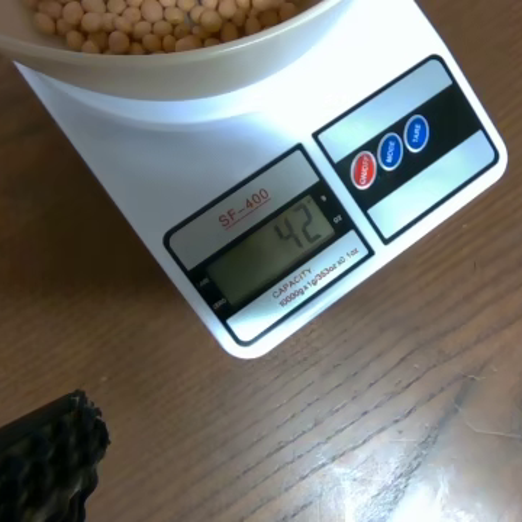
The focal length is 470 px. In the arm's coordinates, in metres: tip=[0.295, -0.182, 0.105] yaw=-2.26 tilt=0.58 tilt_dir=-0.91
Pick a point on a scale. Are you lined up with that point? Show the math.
Scale: pixel (338, 218)
Going straight down, the gripper lands at: (288, 367)
Error right in the picture ~ 0.019 m
Error up in the picture ~ 0.064 m
Picture right, in the arm's axes = (cos(yaw), sin(yaw)) = (cos(-2.26), sin(-2.26)) = (-0.636, -0.772)
Picture up, in the arm's axes = (-sin(yaw), cos(yaw)) = (0.772, -0.636)
Move = error right * picture right + error up * picture up = 0.019 * (-0.636, -0.772) + 0.064 * (0.772, -0.636) = (0.037, -0.055) m
Goal = tip + move = (0.295, -0.182) + (0.037, -0.055) = (0.332, -0.237) m
Length of the move = sqrt(0.037**2 + (-0.055)**2) = 0.066 m
Lined up (within 0.02 m)? 0.066 >= 0.02, so no
